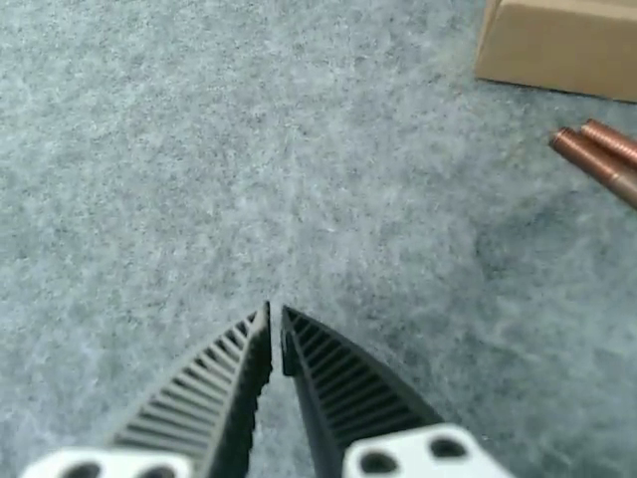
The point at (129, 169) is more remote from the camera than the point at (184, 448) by 11.1 cm.
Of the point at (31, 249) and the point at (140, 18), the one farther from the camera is the point at (140, 18).
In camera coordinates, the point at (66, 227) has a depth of 18.6 cm.
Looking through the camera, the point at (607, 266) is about 15.3 cm away.
